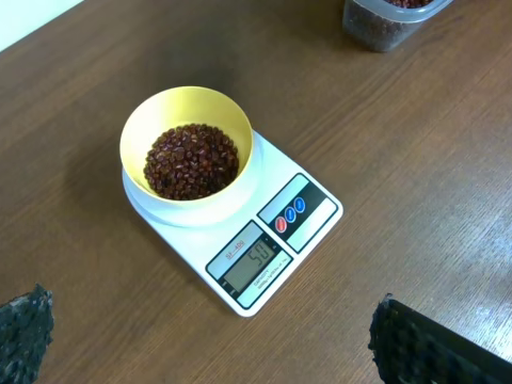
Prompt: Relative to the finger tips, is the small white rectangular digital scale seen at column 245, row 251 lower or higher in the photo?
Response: higher

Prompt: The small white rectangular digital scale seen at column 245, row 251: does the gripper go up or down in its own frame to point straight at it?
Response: down

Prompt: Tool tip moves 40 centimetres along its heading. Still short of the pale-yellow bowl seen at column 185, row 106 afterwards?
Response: no

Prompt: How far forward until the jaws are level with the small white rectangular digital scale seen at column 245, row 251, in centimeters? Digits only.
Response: 20.4

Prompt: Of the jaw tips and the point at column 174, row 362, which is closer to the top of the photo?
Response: the jaw tips

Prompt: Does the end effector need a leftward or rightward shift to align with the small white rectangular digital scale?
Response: right

